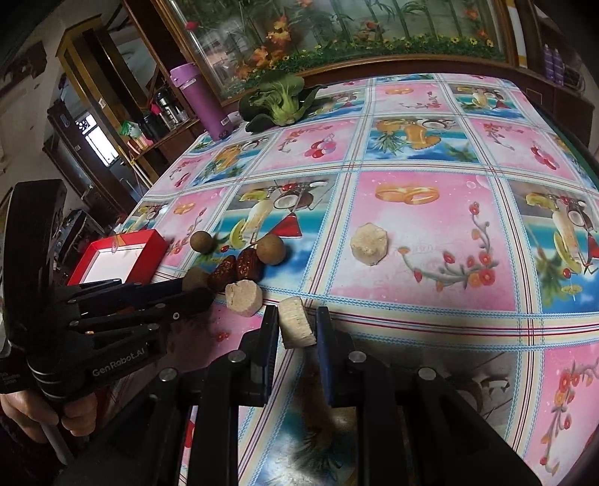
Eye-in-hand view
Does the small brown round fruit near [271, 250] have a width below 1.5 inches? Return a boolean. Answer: True
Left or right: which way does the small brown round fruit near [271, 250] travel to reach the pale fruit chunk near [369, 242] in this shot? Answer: right
